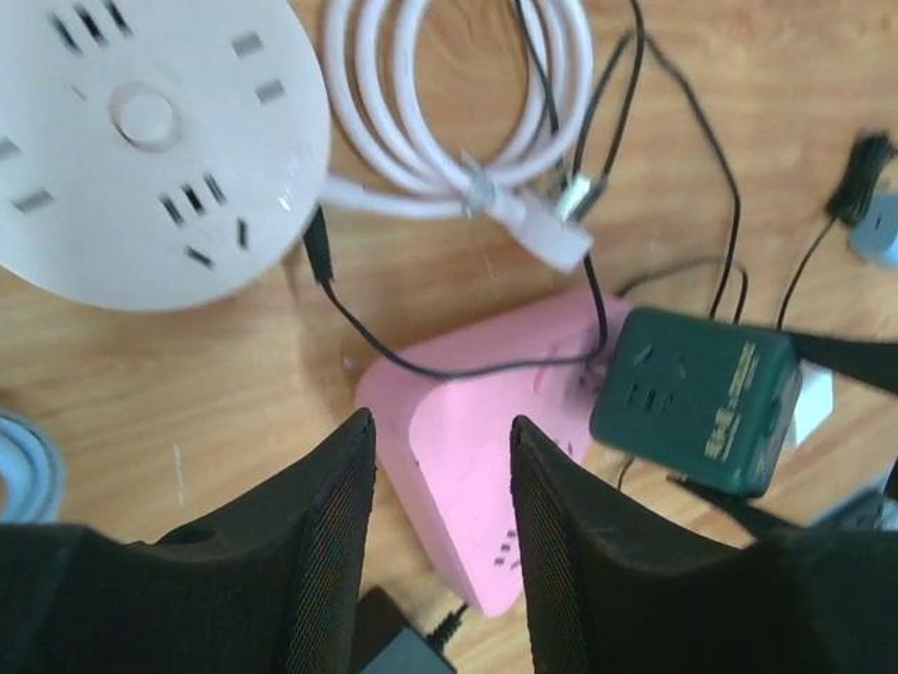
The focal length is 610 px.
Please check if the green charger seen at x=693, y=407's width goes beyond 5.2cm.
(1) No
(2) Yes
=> 2
